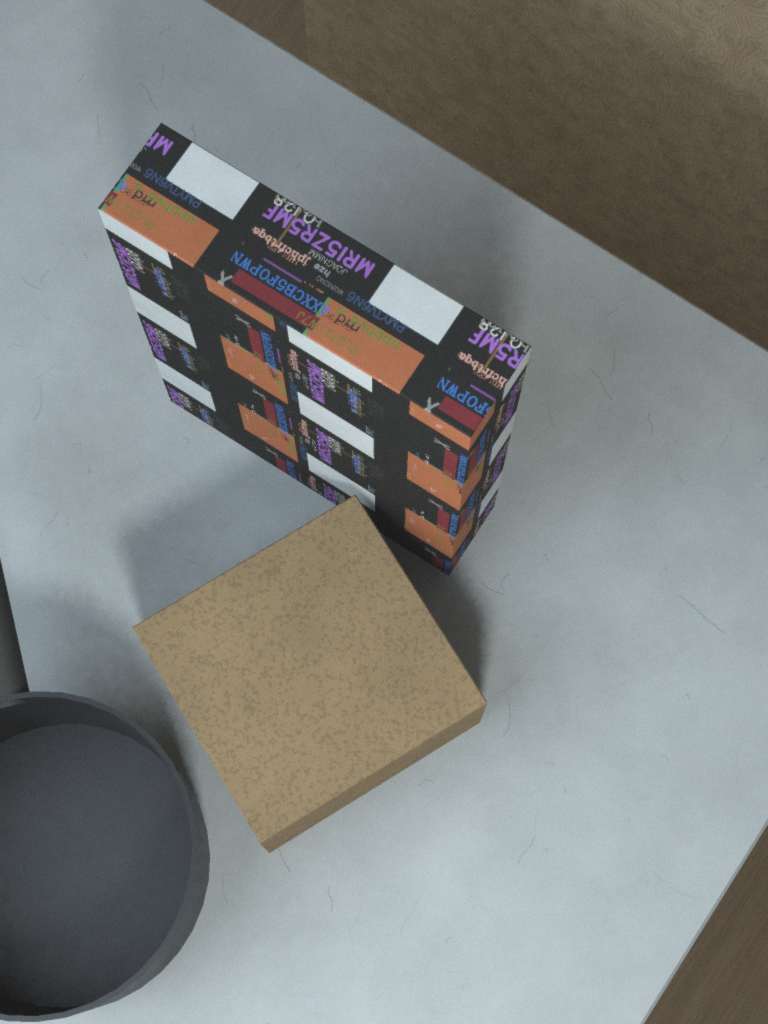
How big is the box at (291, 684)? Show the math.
True span ≈ 14.2 cm
Edge pixels: (199, 740), (425, 605)
Span in pixels = √((425 − 199)² + (740 − 605)²) = 263 px
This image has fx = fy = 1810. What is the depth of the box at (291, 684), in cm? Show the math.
Depth = focal length × true span / span in pixels = 1810 × 14.2 / 263 = 97.7 cm
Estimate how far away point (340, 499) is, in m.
1.063
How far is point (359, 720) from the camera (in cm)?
96.9
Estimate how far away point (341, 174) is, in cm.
113.8
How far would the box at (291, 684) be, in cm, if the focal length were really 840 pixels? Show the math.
Depth = focal length × true span / span in pixels = 840 × 14.2 / 263 = 45.4 cm
